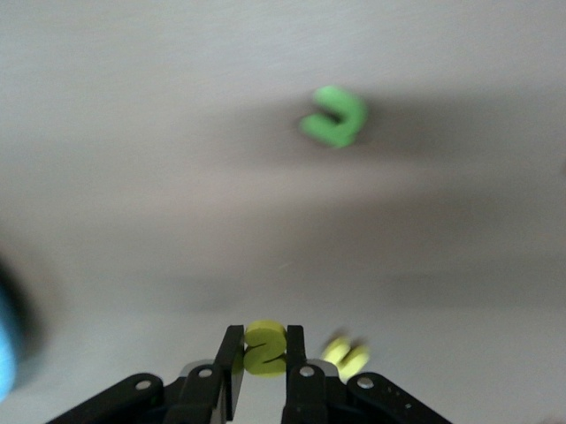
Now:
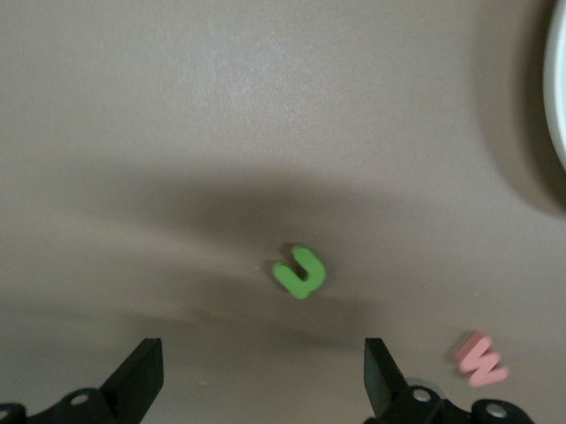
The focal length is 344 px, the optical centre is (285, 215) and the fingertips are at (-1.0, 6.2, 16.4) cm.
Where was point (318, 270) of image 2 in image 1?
[356, 106]
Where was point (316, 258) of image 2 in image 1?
[349, 92]
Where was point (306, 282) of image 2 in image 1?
[345, 124]
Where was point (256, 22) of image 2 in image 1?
out of view
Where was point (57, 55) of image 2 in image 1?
out of view
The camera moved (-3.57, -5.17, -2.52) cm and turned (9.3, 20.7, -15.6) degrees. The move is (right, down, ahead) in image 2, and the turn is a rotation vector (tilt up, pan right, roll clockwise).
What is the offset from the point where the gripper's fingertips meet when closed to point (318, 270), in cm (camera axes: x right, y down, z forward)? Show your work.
In image 1: (356, 106)
Lens distortion: small
With the camera's turn undone = (356, 106) rotated by (-9.3, -20.7, 15.6) degrees = (249, 172)
Shift in y = 172 − 270 = -98 px
Pixels from centre = 172 − 215 = -43 px
Depth = (focal length × move down − pixels from centre × move ahead) ÷ shift = (344 × (-5.17) − (-43) × (-2.52)) ÷ (-98) = (-1778.48 − 108.36) ÷ (-98) = -1886.84 ÷ (-98) = 19.3 cm
Right of the camera = (x − centre x) × depth ÷ focal length = (318 − 285) × 19.3 ÷ 344 = 1.9 cm
Down from the camera = (y − centre y) × depth ÷ focal length = (270 − 215) × 19.3 ÷ 344 = 3.1 cm
From the fingertips = (right, down, depth) − fingertips = (1.9, 3.1, 19.3) − (-1.0, 6.2, 16.4) = (2.9, -3.1, 2.9) cm
Would closing now pinch that exact spot? no
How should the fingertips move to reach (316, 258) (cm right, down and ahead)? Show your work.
In image 1: (349, 92)
Lens distortion: small
With the camera's turn undone = (349, 92) rotated by (-9.3, -20.7, 15.6) degrees = (246, 157)
Shift in y = 157 − 258 = -101 px
Pixels from centre = 157 − 215 = -58 px
Depth = (focal length × move down − pixels from centre × move ahead) ÷ shift = (344 × (-5.17) − (-58) × (-2.52)) ÷ (-101) = (-1778.48 − 146.16) ÷ (-101) = -1924.64 ÷ (-101) = 19.1 cm
Right of the camera = (x − centre x) × depth ÷ focal length = (316 − 285) × 19.1 ÷ 344 = 1.7 cm
Down from the camera = (y − centre y) × depth ÷ focal length = (258 − 215) × 19.1 ÷ 344 = 2.4 cm
From the fingertips = (right, down, depth) − fingertips = (1.7, 2.4, 19.1) − (-1.0, 6.2, 16.4) = (2.7, -3.8, 2.7) cm
Would closing now pinch that exact spot? no
